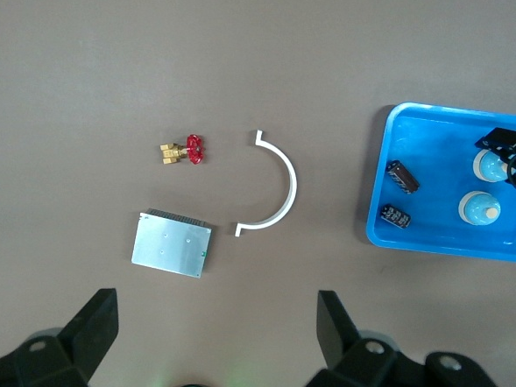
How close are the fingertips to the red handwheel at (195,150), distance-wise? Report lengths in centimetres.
43.5

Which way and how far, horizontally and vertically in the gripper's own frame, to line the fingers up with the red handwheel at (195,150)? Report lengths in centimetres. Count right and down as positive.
-6.3, -7.7

